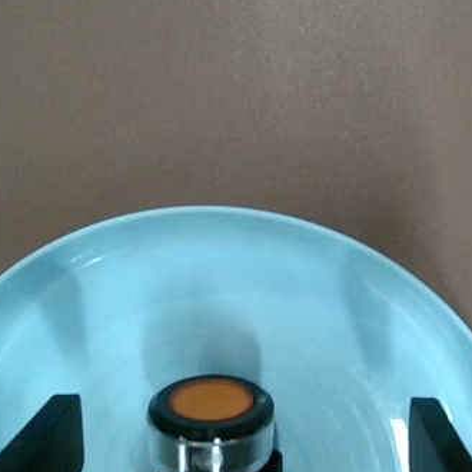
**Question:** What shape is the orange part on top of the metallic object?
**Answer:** It is round, like a flat disc.

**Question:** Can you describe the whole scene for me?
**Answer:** A glossy light blue plate rests on a plain brownish surface. Near the bottom of the view is a shiny metallic cylinder with a black rim and an orange disc on top. Two black gripper fingers reach in from the lower left and lower right corners.

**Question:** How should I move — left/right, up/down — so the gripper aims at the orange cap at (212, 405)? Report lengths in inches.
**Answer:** left: 0.3; up: 0.5

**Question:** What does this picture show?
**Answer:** A small silver cylindrical object with a black and orange top is on or above a light blue plate, with dark gripper fingers on either side.

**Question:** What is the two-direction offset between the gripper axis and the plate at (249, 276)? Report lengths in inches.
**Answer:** right: 0.0; up: 1.7

